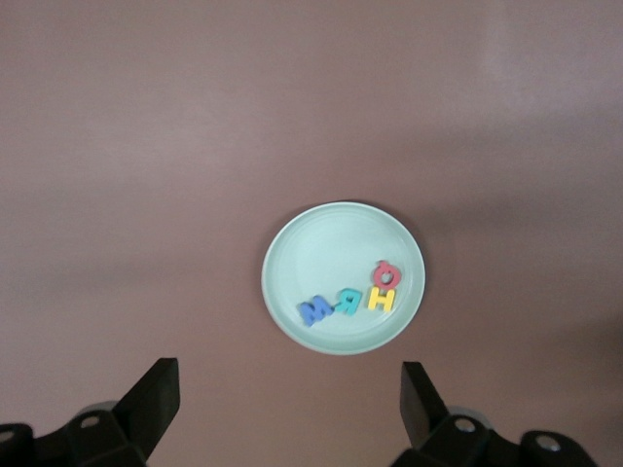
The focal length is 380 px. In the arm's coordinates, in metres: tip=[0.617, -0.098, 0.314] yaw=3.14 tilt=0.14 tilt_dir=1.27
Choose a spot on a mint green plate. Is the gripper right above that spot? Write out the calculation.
Mint green plate: at (327, 252)
Where the gripper would land: (316, 231)
Gap right in the picture: about 0.014 m
Gap up in the picture: about -0.028 m
Picture right, in the arm's axes = (cos(yaw), sin(yaw)) = (cos(3.14), sin(3.14)) = (-1.000, 0.002)
Picture up, in the arm's axes = (-sin(yaw), cos(yaw)) = (-0.002, -1.000)
Move = gap right * picture right + gap up * picture up = 0.014 * (-1.000, 0.002) + (-0.028) * (-0.002, -1.000) = (-0.014, 0.028) m
Target = tip + move = (0.617, -0.098) + (-0.014, 0.028) = (0.603, -0.070) m
Length of the move = sqrt((-0.014)^2 + 0.028^2) = 0.031 m
Lined up (within 0.02 m)? 0.031 >= 0.02, so no
